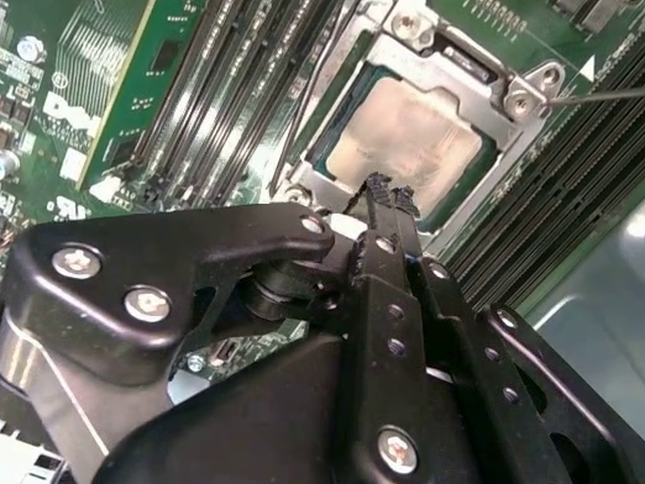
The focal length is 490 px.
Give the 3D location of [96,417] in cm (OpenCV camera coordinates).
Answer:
(-2.8, 2.2, 6.3)

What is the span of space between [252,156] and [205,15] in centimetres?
4.7

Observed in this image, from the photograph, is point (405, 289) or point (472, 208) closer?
point (405, 289)

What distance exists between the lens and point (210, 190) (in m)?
0.181

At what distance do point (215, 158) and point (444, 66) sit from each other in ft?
0.275

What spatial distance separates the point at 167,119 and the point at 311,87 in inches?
1.98

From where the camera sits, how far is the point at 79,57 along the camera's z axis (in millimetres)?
162

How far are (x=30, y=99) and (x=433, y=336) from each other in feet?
0.511

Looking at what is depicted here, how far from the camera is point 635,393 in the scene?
15.0 cm

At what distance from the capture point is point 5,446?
0.229 meters

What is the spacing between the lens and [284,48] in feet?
0.514

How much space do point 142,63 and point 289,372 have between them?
0.102 metres

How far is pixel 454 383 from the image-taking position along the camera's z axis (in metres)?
0.090

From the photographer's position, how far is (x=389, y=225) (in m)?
0.140

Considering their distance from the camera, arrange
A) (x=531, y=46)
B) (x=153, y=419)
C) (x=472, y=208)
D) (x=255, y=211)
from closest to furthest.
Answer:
(x=153, y=419) < (x=255, y=211) < (x=531, y=46) < (x=472, y=208)

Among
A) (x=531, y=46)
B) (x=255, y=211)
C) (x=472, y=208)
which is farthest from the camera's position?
(x=472, y=208)

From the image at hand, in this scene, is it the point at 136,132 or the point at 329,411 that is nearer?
the point at 329,411

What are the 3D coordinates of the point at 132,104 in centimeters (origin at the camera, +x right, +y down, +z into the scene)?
(-5.5, -4.0, 14.5)

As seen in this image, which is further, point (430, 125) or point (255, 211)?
point (430, 125)

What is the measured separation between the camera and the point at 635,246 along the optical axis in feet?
0.582

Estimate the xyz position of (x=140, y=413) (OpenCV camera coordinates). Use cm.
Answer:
(-2.4, 2.3, 6.6)

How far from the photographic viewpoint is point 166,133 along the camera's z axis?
171 mm

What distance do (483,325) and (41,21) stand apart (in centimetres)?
16.1
